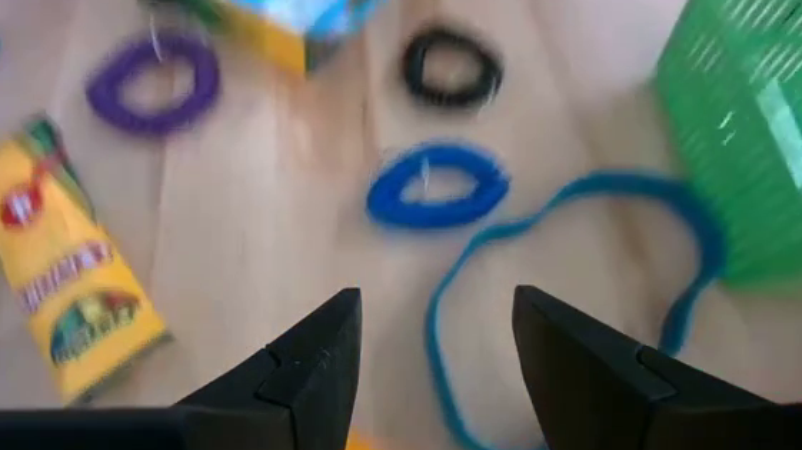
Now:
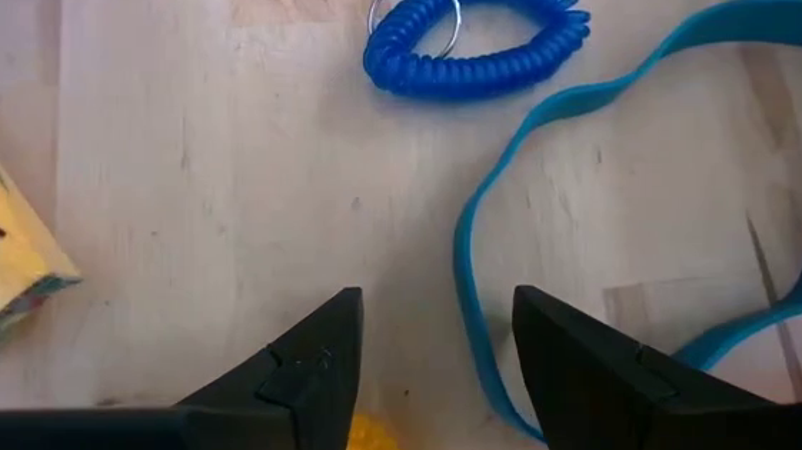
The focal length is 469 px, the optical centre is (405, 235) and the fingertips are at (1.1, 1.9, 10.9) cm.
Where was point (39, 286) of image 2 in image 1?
[157, 338]
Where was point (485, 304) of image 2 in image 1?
[448, 370]
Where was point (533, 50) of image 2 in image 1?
[476, 198]
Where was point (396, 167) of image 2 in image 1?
[385, 272]
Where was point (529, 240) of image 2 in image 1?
[476, 327]
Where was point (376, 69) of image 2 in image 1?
[374, 207]
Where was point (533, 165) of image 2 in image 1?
[478, 272]
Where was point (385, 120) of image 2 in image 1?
[378, 240]
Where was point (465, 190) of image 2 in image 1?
[431, 287]
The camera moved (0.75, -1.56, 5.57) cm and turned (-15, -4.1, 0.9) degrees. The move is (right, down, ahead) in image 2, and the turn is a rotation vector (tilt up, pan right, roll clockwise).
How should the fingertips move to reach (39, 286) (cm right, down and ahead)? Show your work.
Same point in image 1: (157, 338)
Lens distortion: small
Without the rotation = (157, 338) rotated by (15, 4.1, -0.9) degrees = (204, 216)
Shift in x = 204 - 39 = 165 px
Pixels from centre = 204 - 405 = -201 px
Depth = (focal length · move right - pixels from centre · move ahead) / shift = (469 · 0.75 - (-201) · 5.57) / 165 = (351.75 - (-1119.57)) / 165 = 1471.32 / 165 = 8.9 cm
Right of the camera = (x - centre x) · depth / focal length = (39 - 405) · 8.9 / 469 = -6.9 cm
Down from the camera = (y - centre y) · depth / focal length = (286 - 235) · 8.9 / 469 = 1.0 cm
From the fingertips = (right, down, depth) - fingertips = (-6.9, 1.0, 8.9) - (1.1, 1.9, 10.9) = (-8.0, -0.9, -2.0) cm
Between the fingers? no
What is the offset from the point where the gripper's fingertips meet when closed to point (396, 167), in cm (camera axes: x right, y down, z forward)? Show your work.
Same point in image 1: (385, 272)
Lens distortion: small
Without the rotation = (385, 272) rotated by (15, 4.1, -0.9) degrees = (418, 148)
Shift in x = 418 - 396 = 22 px
Pixels from centre = 418 - 405 = 13 px
Depth = (focal length · move right - pixels from centre · move ahead) / shift = (469 · 0.75 - 13 · 5.57) / 22 = (351.75 - 72.41) / 22 = 279.34 / 22 = 12.7 cm
Right of the camera = (x - centre x) · depth / focal length = (396 - 405) · 12.7 / 469 = -0.2 cm
Down from the camera = (y - centre y) · depth / focal length = (167 - 235) · 12.7 / 469 = -1.8 cm
From the fingertips = (right, down, depth) - fingertips = (-0.2, -1.8, 12.7) - (1.1, 1.9, 10.9) = (-1.3, -3.7, 1.8) cm
Between the fingers? no
